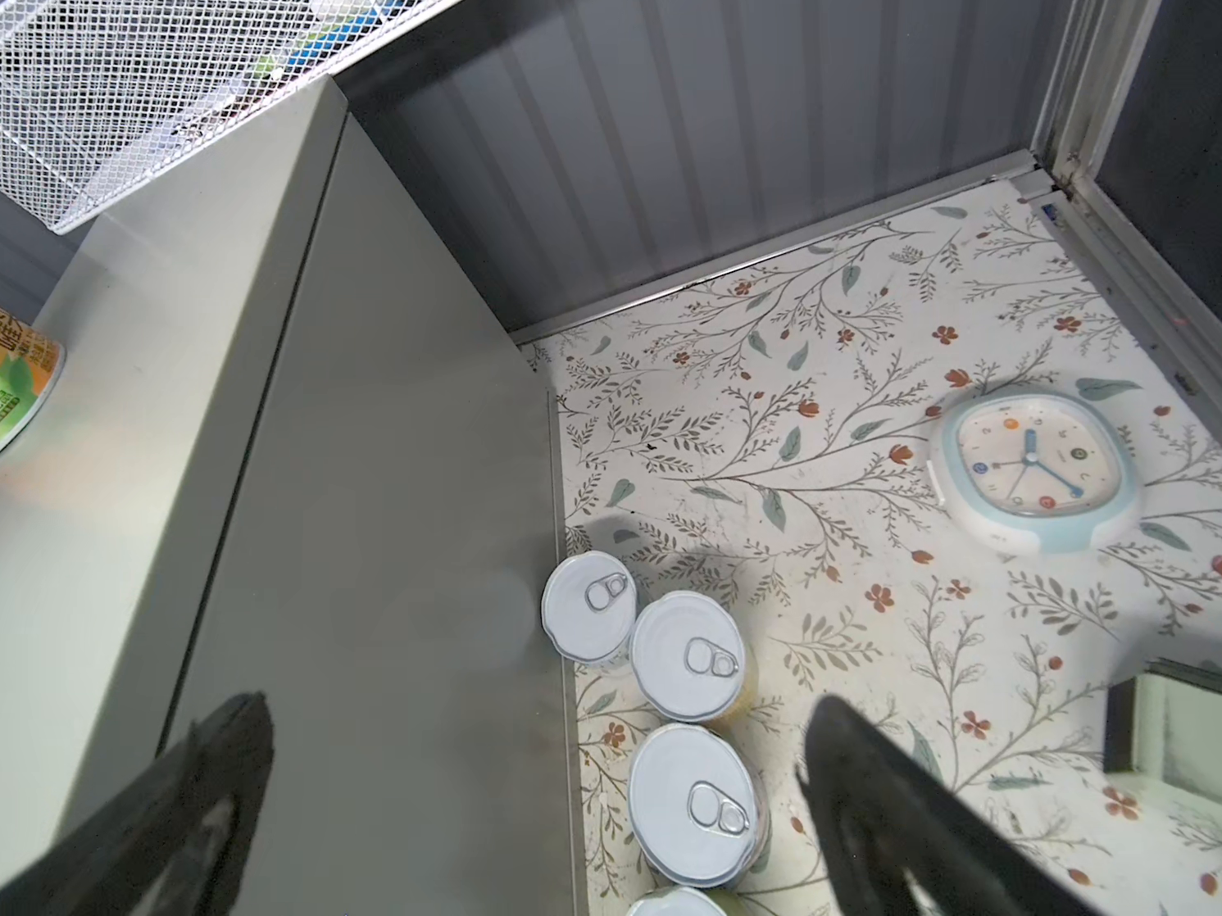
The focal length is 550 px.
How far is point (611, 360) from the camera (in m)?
0.589
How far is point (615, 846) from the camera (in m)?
0.377
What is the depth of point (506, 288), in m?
0.651
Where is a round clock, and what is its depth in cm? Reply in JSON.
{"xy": [1033, 467], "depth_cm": 35.5}
